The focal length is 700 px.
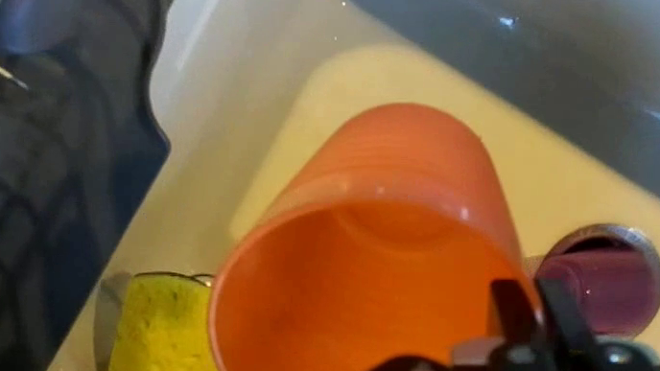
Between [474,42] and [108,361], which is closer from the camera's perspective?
[108,361]

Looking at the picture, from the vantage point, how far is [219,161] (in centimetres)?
54.8

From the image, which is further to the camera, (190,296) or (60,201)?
(190,296)

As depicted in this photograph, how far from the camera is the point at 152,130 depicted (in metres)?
0.32

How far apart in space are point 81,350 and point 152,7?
0.21 m

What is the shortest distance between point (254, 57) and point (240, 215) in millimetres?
124

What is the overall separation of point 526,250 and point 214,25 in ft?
1.06

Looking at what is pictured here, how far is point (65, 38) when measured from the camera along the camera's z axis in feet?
1.00

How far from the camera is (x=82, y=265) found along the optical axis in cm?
33.3

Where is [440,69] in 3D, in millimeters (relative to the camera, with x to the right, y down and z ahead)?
(86, -89, 550)

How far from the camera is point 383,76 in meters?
0.55

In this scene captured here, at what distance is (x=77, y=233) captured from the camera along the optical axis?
33.0cm

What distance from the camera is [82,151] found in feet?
1.06

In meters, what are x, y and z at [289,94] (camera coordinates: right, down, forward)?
(-0.030, -0.069, 0.552)

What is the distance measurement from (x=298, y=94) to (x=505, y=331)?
430 millimetres

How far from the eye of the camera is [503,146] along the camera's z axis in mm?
559

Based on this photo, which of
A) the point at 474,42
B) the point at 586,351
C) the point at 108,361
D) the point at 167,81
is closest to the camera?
the point at 586,351

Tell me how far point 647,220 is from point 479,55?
19.7cm

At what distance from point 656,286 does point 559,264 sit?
0.10 meters

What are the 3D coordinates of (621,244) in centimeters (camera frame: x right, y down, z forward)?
(24.2, 4.9, 56.5)

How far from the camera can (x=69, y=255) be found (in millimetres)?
332

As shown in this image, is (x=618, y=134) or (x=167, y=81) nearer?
(x=167, y=81)

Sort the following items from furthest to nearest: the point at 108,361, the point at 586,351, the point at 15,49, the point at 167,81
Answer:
the point at 108,361, the point at 167,81, the point at 15,49, the point at 586,351
